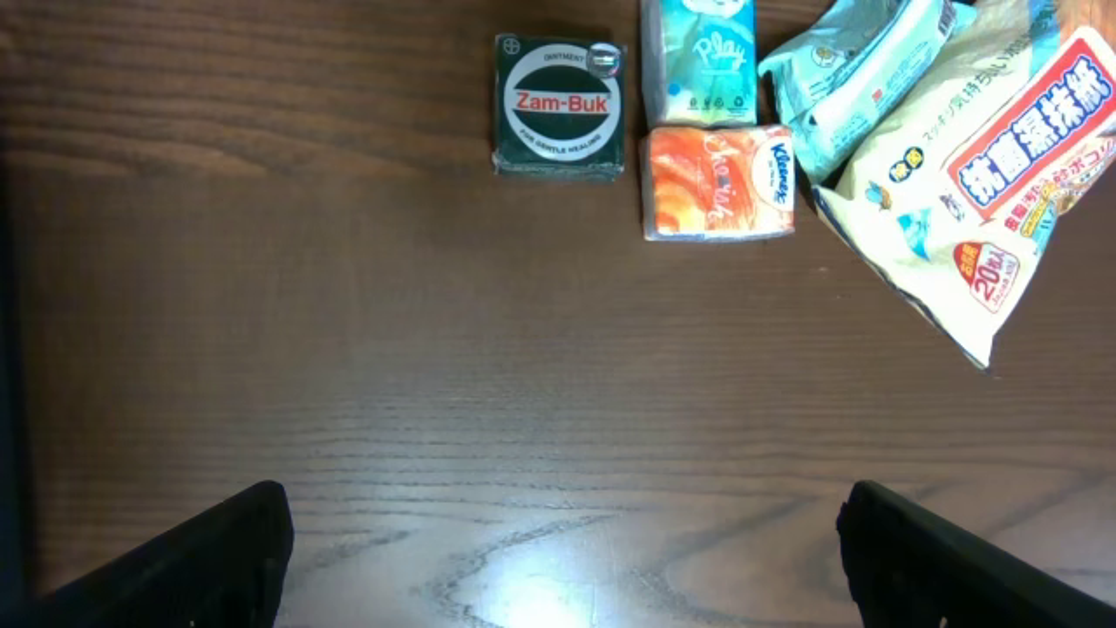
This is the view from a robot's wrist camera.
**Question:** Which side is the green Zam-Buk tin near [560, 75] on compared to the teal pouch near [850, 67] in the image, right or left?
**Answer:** left

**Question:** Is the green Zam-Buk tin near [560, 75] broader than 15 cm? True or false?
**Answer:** false

